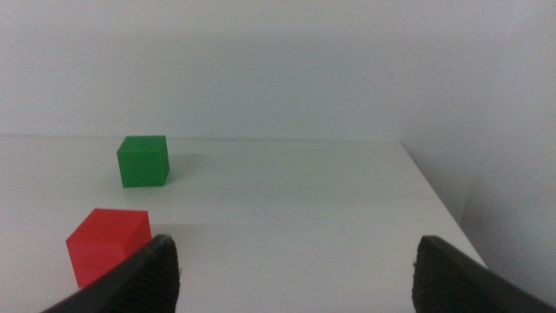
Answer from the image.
the green cube @ (143,161) physical width:
6 cm
the green cube @ (143,161) distance from the red cube @ (109,246):
18 cm
the green cube @ (143,161)/the red cube @ (109,246) closer to camera:
The red cube
